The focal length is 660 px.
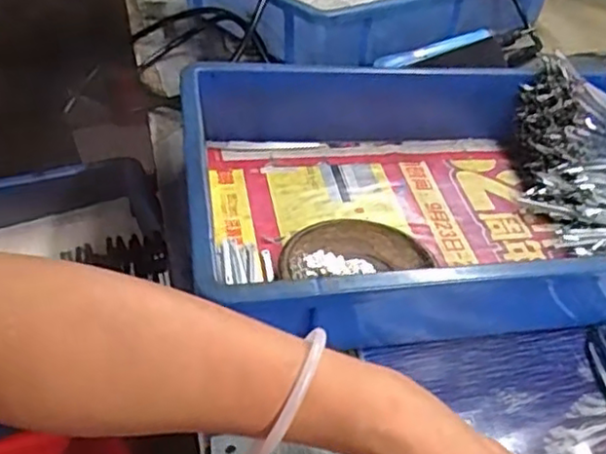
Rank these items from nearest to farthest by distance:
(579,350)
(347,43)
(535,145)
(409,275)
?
(409,275)
(579,350)
(535,145)
(347,43)

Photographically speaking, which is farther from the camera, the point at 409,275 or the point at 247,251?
the point at 247,251

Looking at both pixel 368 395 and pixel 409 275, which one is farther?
pixel 409 275

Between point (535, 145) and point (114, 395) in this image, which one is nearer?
point (114, 395)

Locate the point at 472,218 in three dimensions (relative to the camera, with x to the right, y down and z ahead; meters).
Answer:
(0.146, -0.007, 0.558)

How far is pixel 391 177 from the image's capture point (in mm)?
601

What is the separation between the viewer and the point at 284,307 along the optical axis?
15.05 inches

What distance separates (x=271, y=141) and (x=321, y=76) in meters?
0.075

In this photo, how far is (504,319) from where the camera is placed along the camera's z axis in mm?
465

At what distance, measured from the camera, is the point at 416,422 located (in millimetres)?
273

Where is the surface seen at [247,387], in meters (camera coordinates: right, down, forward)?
(-0.023, 0.067, 0.275)

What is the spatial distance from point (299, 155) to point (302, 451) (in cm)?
30.4

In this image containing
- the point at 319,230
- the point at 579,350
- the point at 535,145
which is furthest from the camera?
the point at 535,145

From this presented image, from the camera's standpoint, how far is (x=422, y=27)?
736 mm

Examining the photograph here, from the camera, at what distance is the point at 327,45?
67.9 cm

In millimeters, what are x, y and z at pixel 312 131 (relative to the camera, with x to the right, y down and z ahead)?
(10, -89, 626)

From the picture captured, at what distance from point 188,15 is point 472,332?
488 millimetres

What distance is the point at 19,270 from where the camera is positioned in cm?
27.9

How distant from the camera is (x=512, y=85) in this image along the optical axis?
62.6 cm

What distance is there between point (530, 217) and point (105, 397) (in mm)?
410

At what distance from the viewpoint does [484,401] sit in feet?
1.382

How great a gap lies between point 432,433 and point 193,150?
0.913ft

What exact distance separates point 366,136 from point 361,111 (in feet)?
0.091
